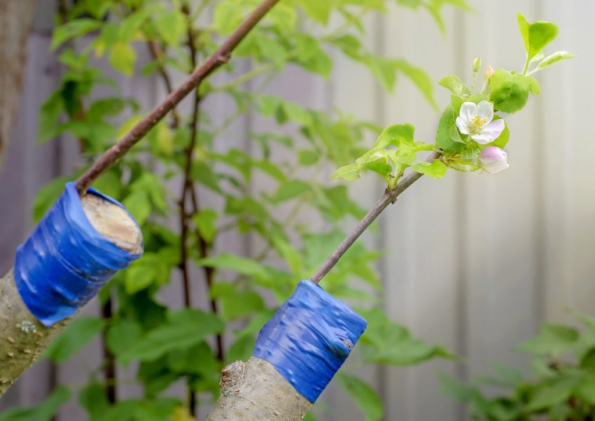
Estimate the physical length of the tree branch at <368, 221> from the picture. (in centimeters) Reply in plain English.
It's about 14.3 cm long.

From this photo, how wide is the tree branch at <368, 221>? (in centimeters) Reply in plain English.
Maybe 0.7 cm.

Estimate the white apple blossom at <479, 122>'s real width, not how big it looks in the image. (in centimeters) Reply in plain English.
3.7 cm wide.

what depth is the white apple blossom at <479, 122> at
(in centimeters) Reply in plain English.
Around 71.7 cm.

